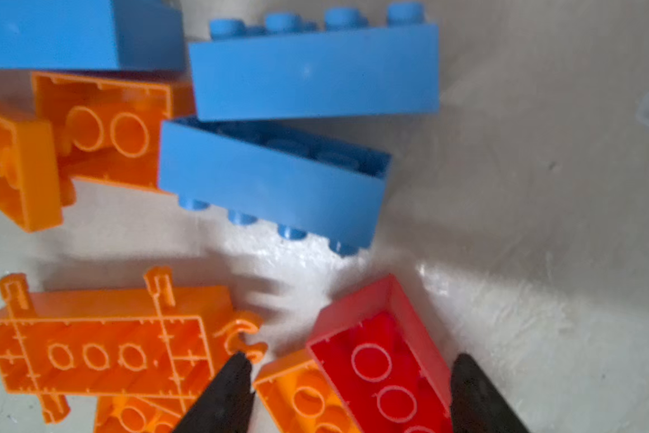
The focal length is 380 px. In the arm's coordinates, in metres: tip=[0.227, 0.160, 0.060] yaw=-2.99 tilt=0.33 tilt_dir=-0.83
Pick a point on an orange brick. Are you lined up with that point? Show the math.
Orange brick: at (326, 426)
Spot straight below the gripper: (362, 325)
Error right in the image ≈ -0.015 m
Error up in the image ≈ -0.047 m
Image right, in the arm's axes = (cos(yaw), sin(yaw)) = (cos(-2.99), sin(-2.99)) = (-0.989, -0.151)
Image up, in the arm's axes = (-sin(yaw), cos(yaw)) = (0.151, -0.989)
Move = error right * image right + error up * image up = -0.015 * (-0.989, -0.151) + (-0.047) * (0.151, -0.989) = (0.008, 0.049) m
Target = tip + move = (0.227, 0.160) + (0.008, 0.049) = (0.235, 0.209) m
Distance to move = sqrt(0.008^2 + 0.049^2) = 0.050 m
Lined up (within 0.02 m)? 0.050 >= 0.02, so no
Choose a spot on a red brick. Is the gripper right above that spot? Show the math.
Red brick: at (393, 396)
Spot straight below the gripper: (362, 325)
Error right in the image ≈ 0.009 m
Error up in the image ≈ -0.025 m
Image right, in the arm's axes = (cos(yaw), sin(yaw)) = (cos(-2.99), sin(-2.99)) = (-0.989, -0.151)
Image up, in the arm's axes = (-sin(yaw), cos(yaw)) = (0.151, -0.989)
Move = error right * image right + error up * image up = 0.009 * (-0.989, -0.151) + (-0.025) * (0.151, -0.989) = (-0.013, 0.023) m
Target = tip + move = (0.227, 0.160) + (-0.013, 0.023) = (0.214, 0.183) m
Distance to move = sqrt((-0.013)^2 + 0.023^2) = 0.026 m
Lined up (within 0.02 m)? 0.026 >= 0.02, so no
